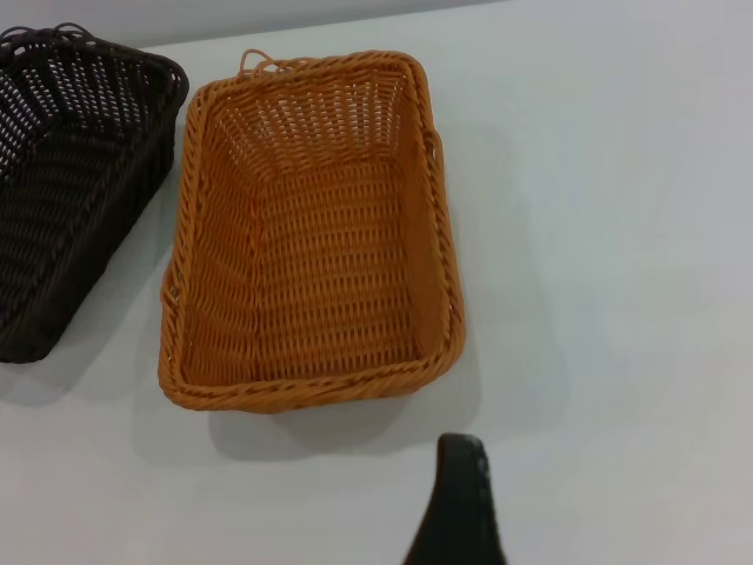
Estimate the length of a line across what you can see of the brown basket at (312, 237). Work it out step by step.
Physical span ~ 19.4 cm
Edges: (178, 231), (451, 231)
Span in pixels = 451 - 178 = 273 px
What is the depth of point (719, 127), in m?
0.587
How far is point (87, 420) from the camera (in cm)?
53.9
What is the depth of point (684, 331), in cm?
50.1
